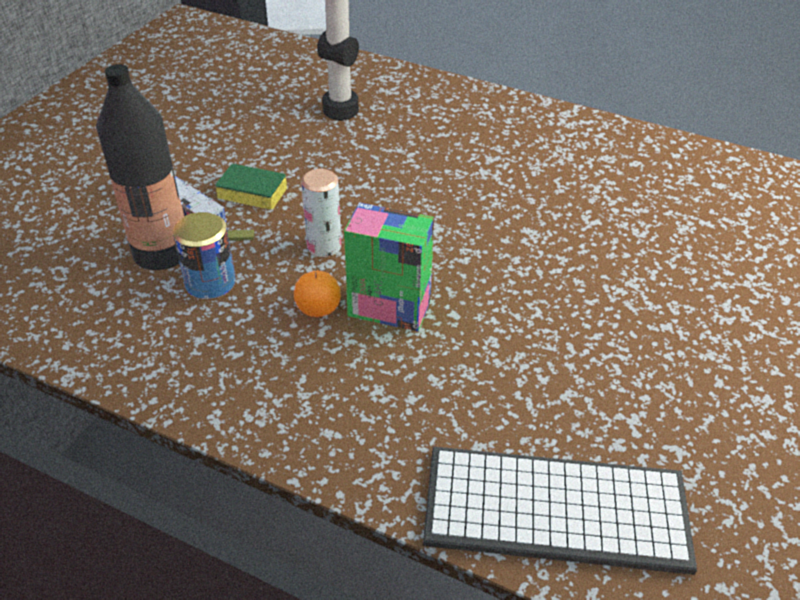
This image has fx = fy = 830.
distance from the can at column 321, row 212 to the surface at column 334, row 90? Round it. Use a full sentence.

The real-world distance between the can at column 321, row 212 and the surface at column 334, row 90 is approximately 40 cm.

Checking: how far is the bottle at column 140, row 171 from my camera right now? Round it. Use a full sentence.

The distance from the camera to the bottle at column 140, row 171 is 114 cm.

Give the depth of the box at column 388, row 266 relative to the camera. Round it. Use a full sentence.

In this image, the depth of the box at column 388, row 266 is roughly 111 cm.

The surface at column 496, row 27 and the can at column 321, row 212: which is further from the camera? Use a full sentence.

Of the surface at column 496, row 27 and the can at column 321, row 212, the one with the larger depth is the surface at column 496, row 27.

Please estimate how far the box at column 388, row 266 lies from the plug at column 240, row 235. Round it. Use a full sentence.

The distance from the box at column 388, row 266 to the plug at column 240, row 235 is 32 cm.

